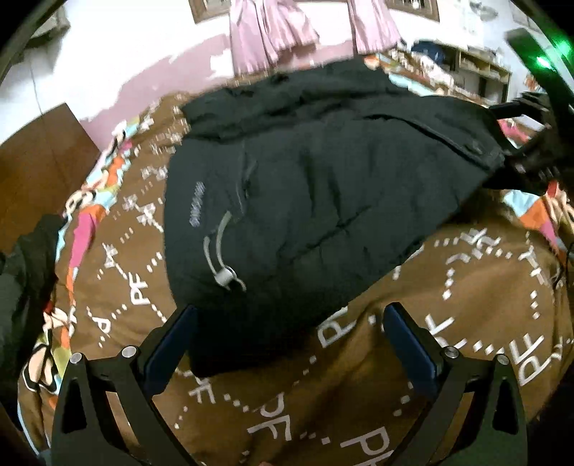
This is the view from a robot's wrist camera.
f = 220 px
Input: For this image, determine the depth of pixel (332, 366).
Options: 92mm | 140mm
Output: 92mm
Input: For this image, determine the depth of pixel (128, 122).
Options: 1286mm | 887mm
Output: 887mm
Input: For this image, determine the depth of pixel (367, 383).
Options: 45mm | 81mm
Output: 81mm
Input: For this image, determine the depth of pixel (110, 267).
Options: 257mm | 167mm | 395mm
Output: 167mm
